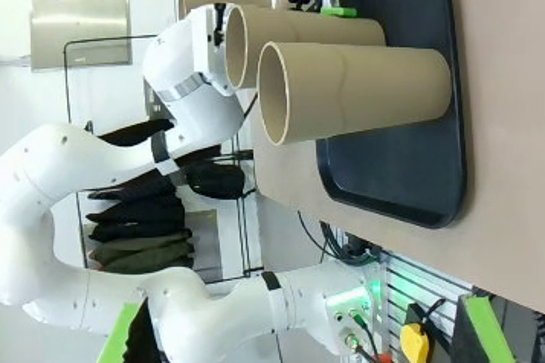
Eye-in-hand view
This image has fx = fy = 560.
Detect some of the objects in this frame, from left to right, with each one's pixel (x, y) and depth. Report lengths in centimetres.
brown cardboard tube: [249, 29]; 53.1 cm
brown cardboard tube: [306, 92]; 42.2 cm

